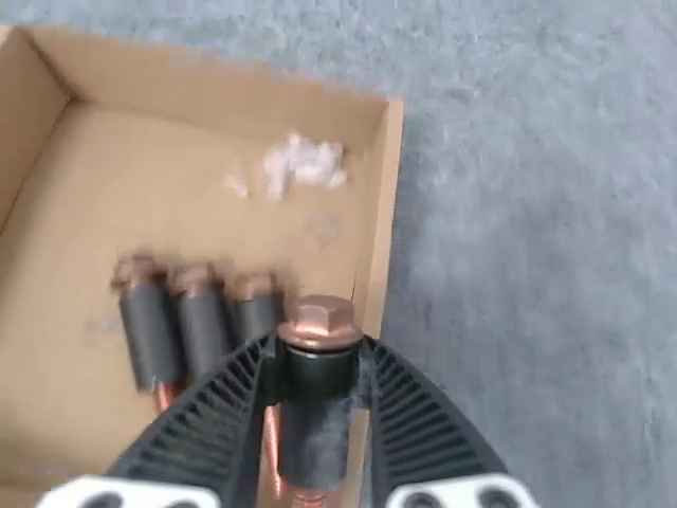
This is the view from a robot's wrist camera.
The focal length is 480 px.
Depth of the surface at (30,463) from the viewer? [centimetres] Approximately 17.2 centimetres.
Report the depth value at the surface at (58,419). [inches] Approximately 7.0 inches.
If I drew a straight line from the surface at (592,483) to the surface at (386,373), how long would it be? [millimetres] Approximately 127 millimetres.
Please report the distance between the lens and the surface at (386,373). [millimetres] Approximately 109 millimetres.
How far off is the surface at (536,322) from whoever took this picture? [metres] Approximately 0.205 metres.
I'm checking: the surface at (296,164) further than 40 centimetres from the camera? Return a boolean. False
